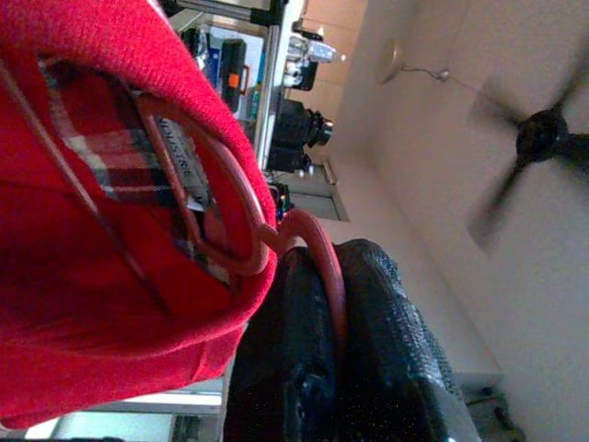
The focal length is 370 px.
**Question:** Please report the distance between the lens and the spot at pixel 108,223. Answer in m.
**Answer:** 0.177 m.

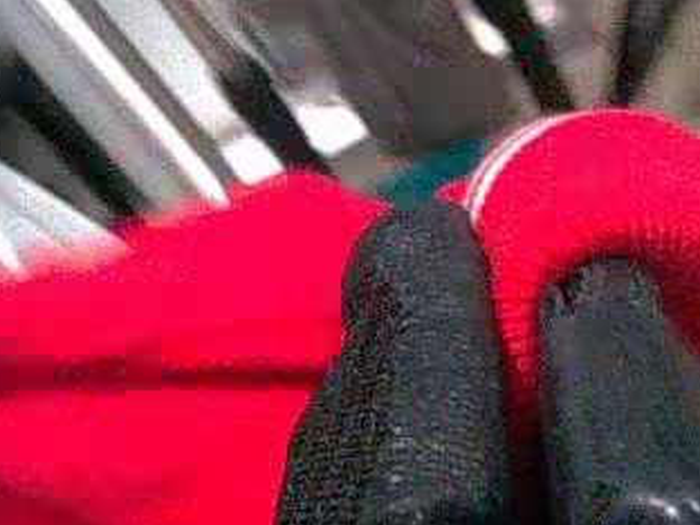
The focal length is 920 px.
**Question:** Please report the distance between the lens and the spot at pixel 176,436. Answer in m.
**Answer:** 0.114 m.

